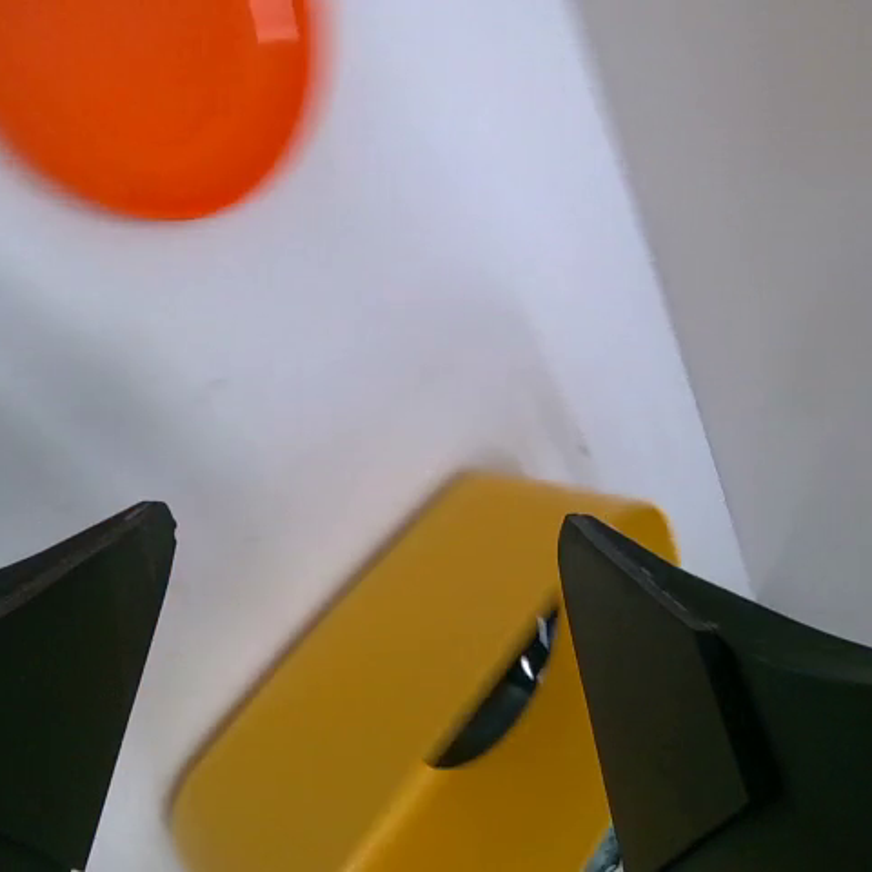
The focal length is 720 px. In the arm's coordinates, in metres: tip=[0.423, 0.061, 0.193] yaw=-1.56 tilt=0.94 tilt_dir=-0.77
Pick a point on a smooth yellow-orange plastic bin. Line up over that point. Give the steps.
Smooth yellow-orange plastic bin: at (315, 780)
Going straight down, the gripper lands at: (56, 395)
Gap right in the picture ≈ 0.060 m
Gap up in the picture ≈ -0.164 m
Picture right, in the arm's axes = (cos(yaw), sin(yaw)) = (cos(-1.56), sin(-1.56)) = (0.011, -1.000)
Picture up, in the arm's axes = (-sin(yaw), cos(yaw)) = (1.000, 0.011)
Move = gap right × picture right + gap up × picture up = 0.060 × (0.011, -1.000) + (-0.164) × (1.000, 0.011) = (-0.163, -0.062) m
New position = tip + move = (0.423, 0.061) + (-0.163, -0.062) = (0.260, -0.001) m
Distance to move = √((-0.163)² + (-0.062)²) = 0.174 m
Lined up before the move (within 0.02 m)? 0.174 ≥ 0.02, so no
